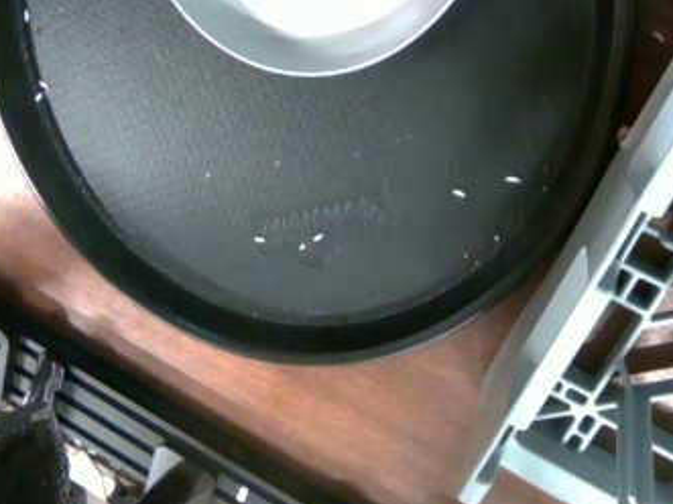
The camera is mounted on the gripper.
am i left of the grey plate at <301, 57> no
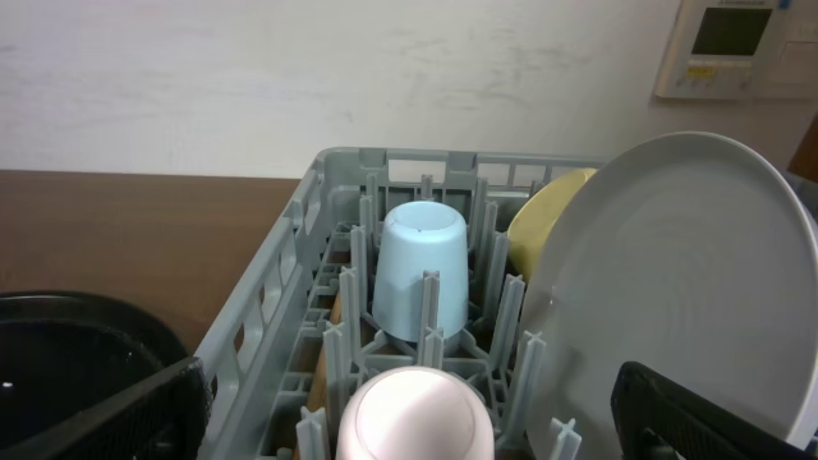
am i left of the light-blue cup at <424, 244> yes
